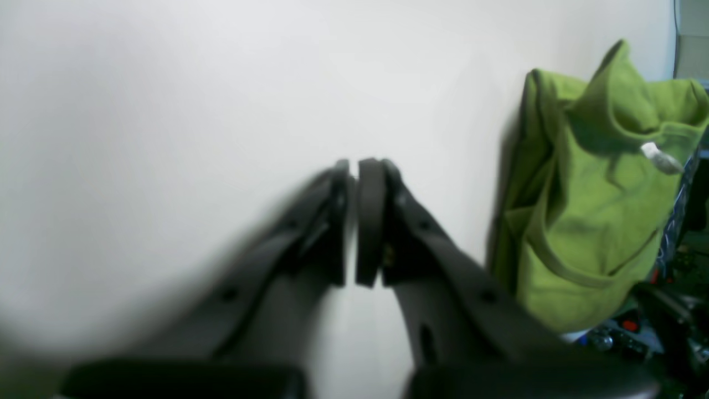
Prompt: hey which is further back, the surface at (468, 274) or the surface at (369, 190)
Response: surface at (369, 190)

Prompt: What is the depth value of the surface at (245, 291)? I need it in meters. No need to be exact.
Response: 0.06

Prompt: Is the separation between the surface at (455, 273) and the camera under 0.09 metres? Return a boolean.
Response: true

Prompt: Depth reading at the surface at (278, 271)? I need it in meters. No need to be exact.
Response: 0.07

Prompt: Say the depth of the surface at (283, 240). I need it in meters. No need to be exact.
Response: 0.08

